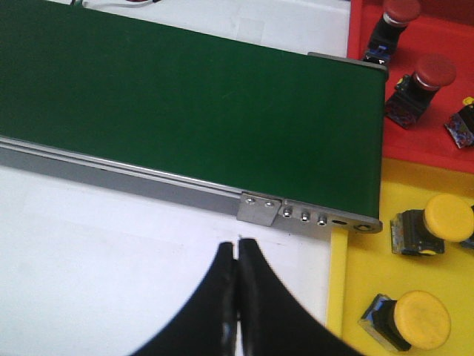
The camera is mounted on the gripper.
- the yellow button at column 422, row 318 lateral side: right
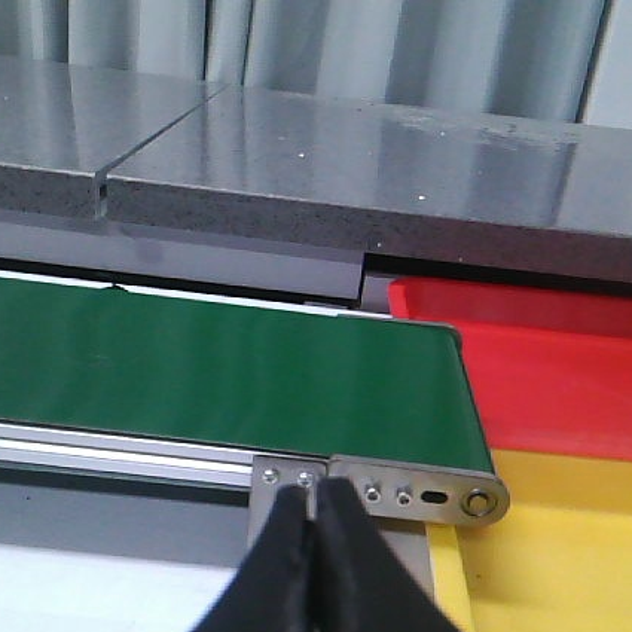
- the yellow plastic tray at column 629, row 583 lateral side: right
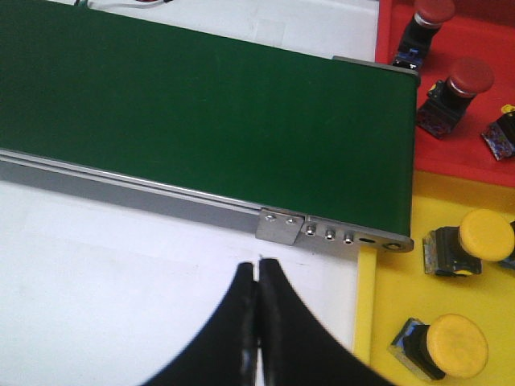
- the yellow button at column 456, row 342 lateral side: right
